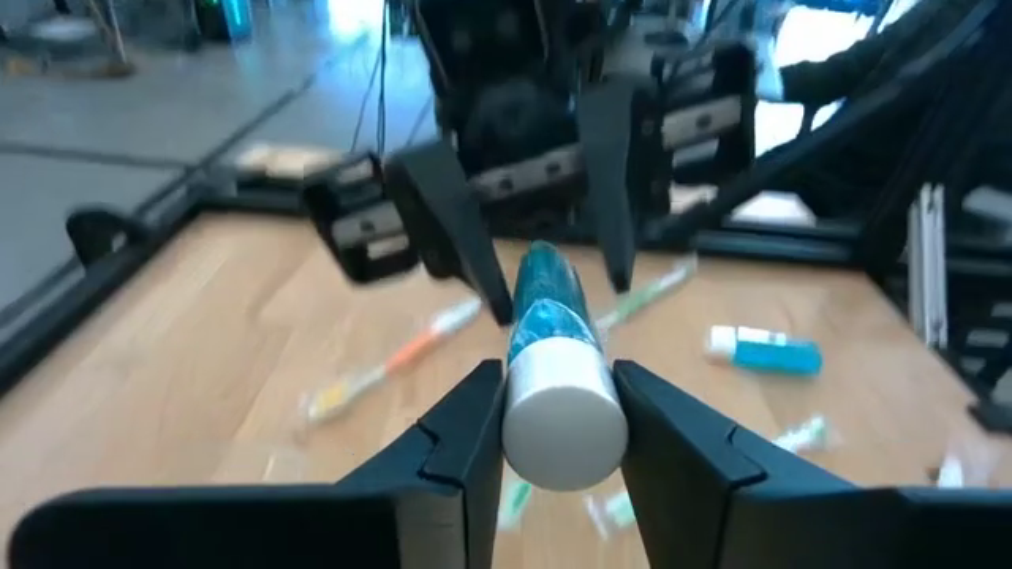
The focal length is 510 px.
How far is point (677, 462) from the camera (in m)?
0.074
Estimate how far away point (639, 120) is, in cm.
17.9
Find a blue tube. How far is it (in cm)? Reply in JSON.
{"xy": [546, 364], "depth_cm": 8.9}
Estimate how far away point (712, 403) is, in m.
0.385
